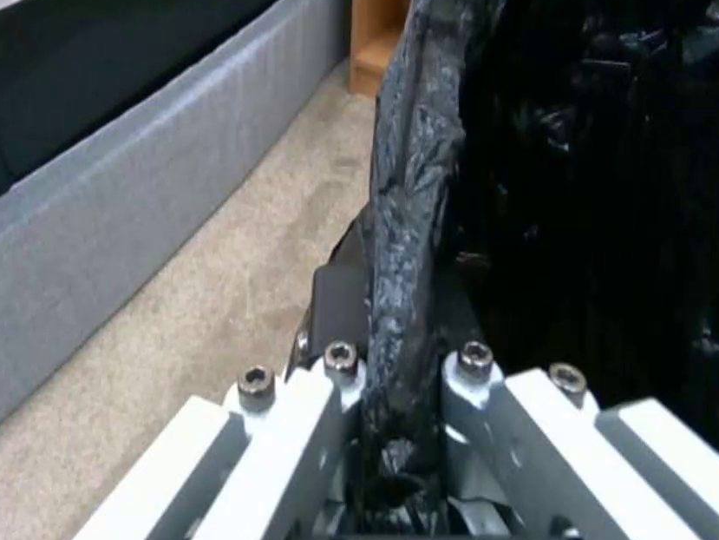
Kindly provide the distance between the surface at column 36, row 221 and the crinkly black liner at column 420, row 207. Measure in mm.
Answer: Around 519 millimetres, point to point.
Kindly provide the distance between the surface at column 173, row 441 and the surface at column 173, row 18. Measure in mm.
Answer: Around 631 millimetres, point to point.
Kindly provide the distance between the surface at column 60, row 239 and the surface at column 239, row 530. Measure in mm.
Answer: Around 549 millimetres, point to point.
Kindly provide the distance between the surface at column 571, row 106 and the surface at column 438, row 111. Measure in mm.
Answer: Around 95 millimetres, point to point.
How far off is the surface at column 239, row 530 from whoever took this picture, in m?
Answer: Approximately 0.061 metres.
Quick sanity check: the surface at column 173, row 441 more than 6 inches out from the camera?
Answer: no
